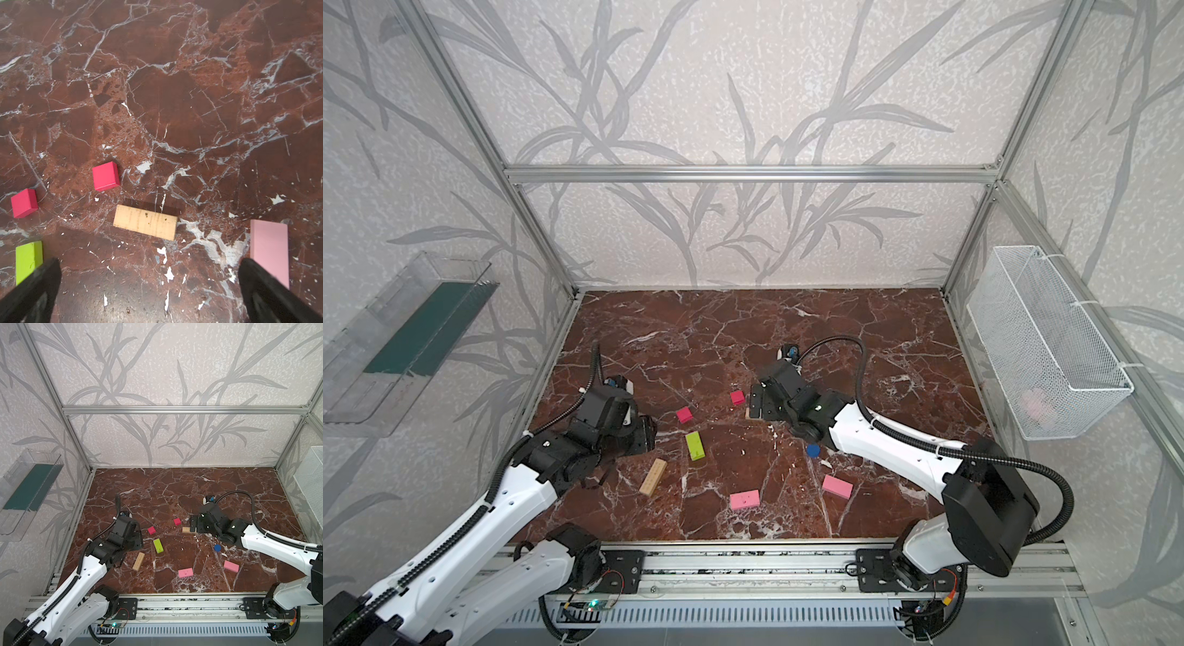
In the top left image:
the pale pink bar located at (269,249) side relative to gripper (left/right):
right
